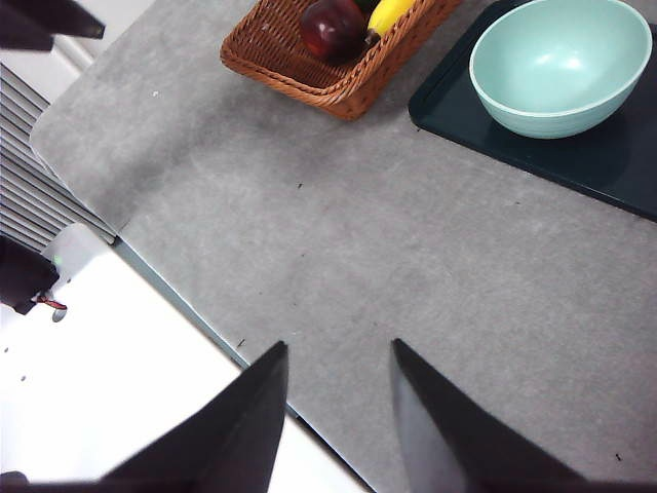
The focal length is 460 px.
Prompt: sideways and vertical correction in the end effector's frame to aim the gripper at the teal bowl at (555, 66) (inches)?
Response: Right by 7 inches, then up by 3 inches.

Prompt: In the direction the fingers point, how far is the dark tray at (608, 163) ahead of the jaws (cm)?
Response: Approximately 24 centimeters.

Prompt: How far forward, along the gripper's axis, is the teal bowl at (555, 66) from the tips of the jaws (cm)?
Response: Approximately 31 centimeters.

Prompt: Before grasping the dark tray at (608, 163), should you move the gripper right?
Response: Yes.

